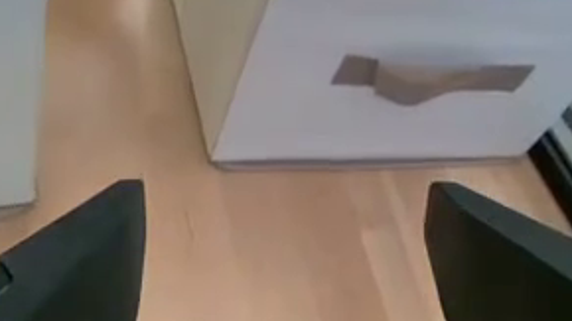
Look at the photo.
**Can you tell me which is farther away, the spot at (509, 290) or the spot at (141, 136)?**
The spot at (141, 136)

**What depth does the camera see the spot at (551, 223) at?**
55.0 centimeters

**Estimate the distance that separates the spot at (141, 136) and the spot at (509, 290).**
41.2 centimeters

**Please report the distance between the lens and the spot at (567, 156).**
58.0 centimeters

